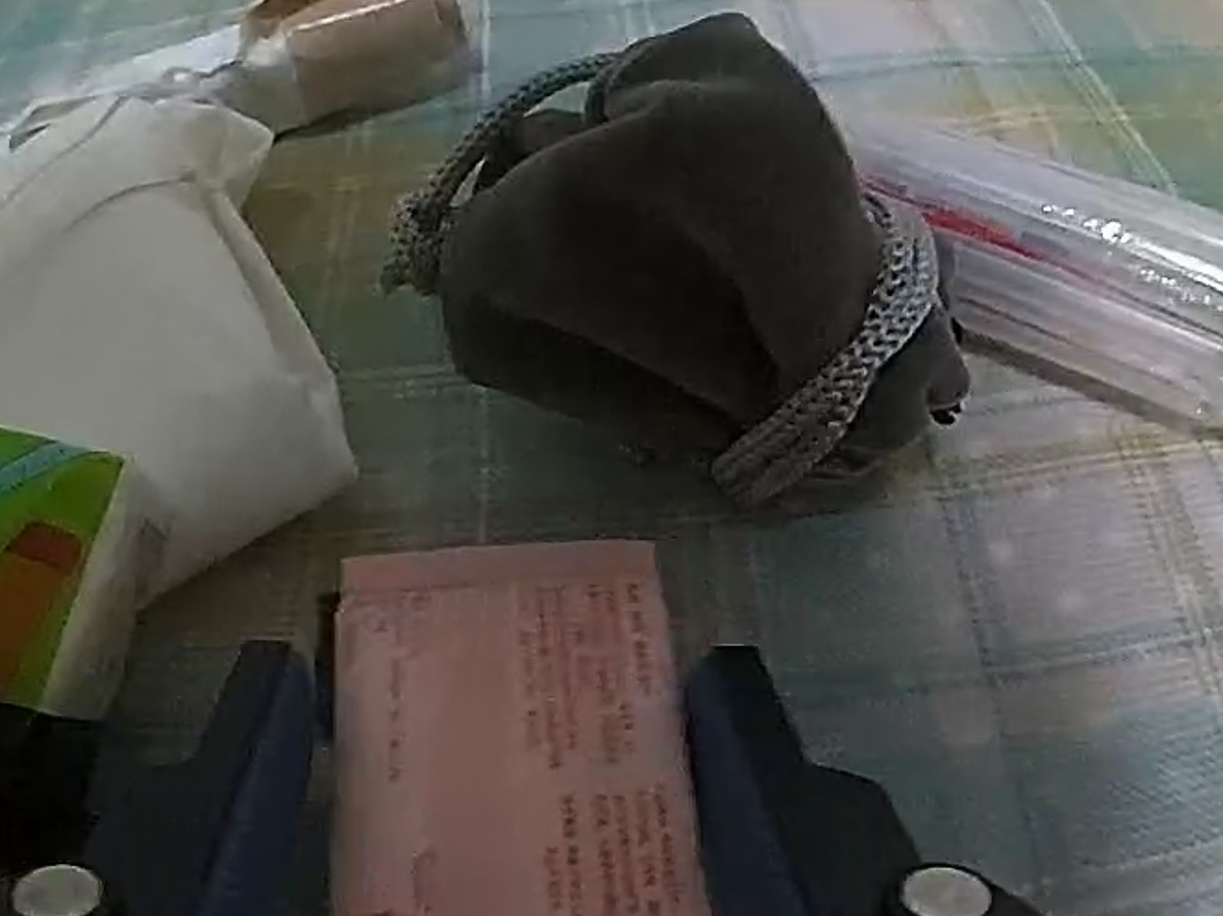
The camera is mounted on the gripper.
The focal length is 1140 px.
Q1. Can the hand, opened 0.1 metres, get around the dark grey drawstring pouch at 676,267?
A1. Yep

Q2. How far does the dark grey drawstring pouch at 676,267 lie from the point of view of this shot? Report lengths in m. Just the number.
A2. 0.118

